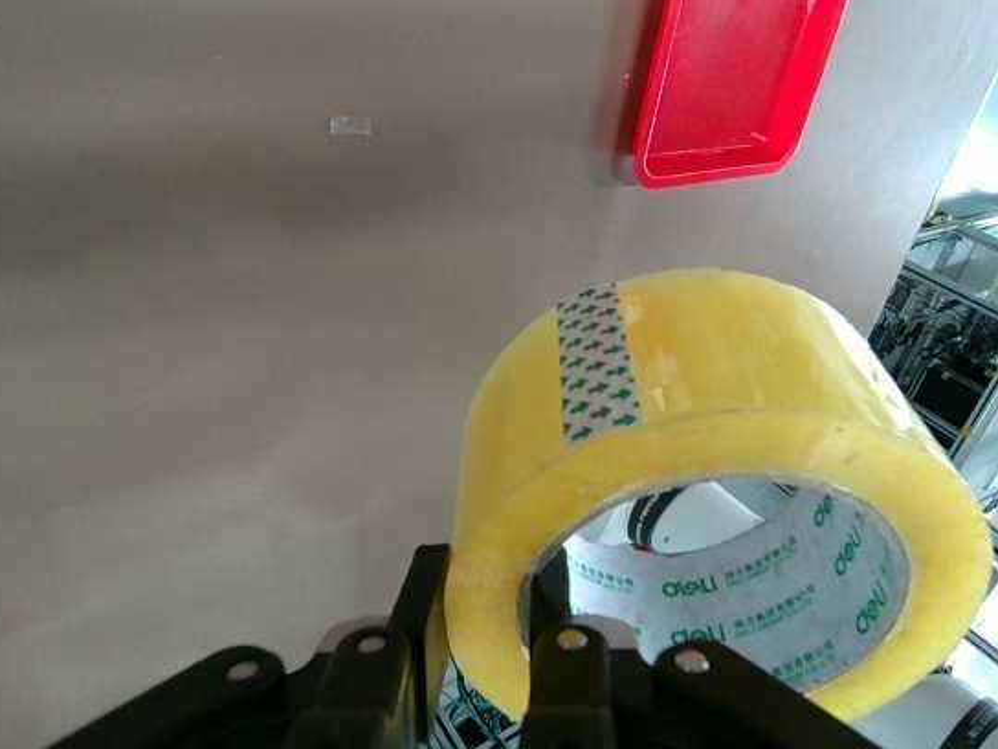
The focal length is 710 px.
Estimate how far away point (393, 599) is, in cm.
86.7
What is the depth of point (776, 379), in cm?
12.1
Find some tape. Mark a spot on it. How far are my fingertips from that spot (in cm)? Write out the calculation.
Where the fingertips would meet: at (491, 585), depth: about 16.4 cm
Tape: at (670, 380), depth: about 12.2 cm
Forward = object depth - fingertip depth = 12.2 - 16.4 = -4.2 cm
Right of the fingertips: about 3.3 cm
Down from the fingertips: about -5.1 cm
Distance = sqrt(forward^2 + right^2 + down^2) = sqrt((-4.2)^2 + 3.3^2 + (-5.1)^2) = 7.4 cm
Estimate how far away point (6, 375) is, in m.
0.470
